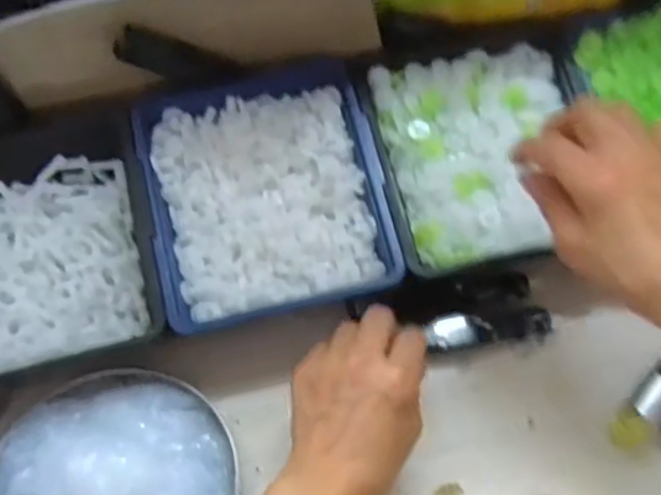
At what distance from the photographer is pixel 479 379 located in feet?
1.523

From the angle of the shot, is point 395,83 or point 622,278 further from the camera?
point 395,83

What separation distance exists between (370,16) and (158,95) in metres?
0.153

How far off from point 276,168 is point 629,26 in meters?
0.260

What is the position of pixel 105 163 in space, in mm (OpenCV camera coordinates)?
(-154, -57, 506)

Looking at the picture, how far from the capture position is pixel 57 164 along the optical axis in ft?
1.637

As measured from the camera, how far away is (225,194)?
47.7 cm

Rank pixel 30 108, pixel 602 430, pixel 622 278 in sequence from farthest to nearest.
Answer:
pixel 30 108, pixel 602 430, pixel 622 278

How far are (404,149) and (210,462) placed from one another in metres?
0.234

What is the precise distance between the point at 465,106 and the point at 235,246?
0.588 ft

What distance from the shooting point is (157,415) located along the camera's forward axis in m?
0.433

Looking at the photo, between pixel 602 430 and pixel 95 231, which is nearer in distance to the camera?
pixel 602 430

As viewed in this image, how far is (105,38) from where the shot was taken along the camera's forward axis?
1.529ft

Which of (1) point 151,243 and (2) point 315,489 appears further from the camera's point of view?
(1) point 151,243

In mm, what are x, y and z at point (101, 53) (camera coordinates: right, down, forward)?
(-144, -122, 472)

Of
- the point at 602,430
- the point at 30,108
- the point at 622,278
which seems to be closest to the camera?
the point at 622,278

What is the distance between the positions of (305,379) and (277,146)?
171 mm

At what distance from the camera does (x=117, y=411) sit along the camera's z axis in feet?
1.440

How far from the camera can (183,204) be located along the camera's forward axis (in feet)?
1.544

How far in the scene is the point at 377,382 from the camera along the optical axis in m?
0.362

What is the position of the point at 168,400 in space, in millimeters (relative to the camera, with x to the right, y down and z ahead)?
(-99, 94, 444)

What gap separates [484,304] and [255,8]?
0.234m

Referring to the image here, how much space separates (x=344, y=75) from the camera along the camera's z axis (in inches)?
19.36
